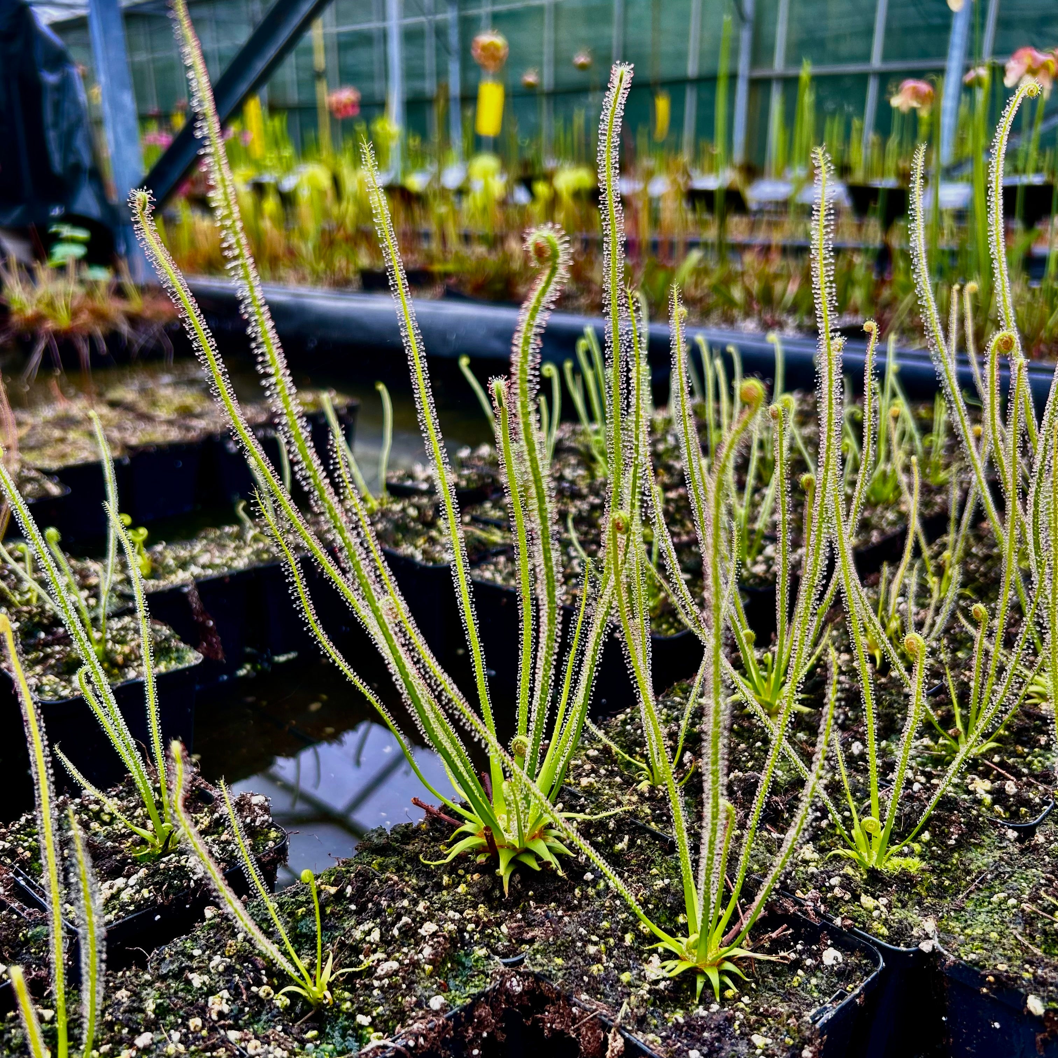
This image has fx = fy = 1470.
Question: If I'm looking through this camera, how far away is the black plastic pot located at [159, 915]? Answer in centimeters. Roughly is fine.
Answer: 40 cm

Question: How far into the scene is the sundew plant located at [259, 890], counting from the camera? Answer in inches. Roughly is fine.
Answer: 14 in

